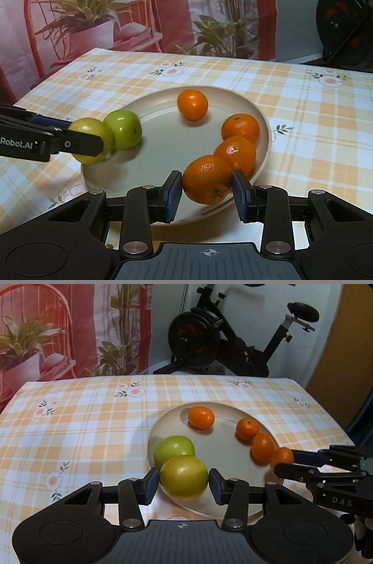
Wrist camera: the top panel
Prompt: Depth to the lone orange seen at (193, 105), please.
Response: 27.5 cm.

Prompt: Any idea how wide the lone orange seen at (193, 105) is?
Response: 3.8 cm.

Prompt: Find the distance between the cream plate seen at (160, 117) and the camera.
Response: 30.3 cm.

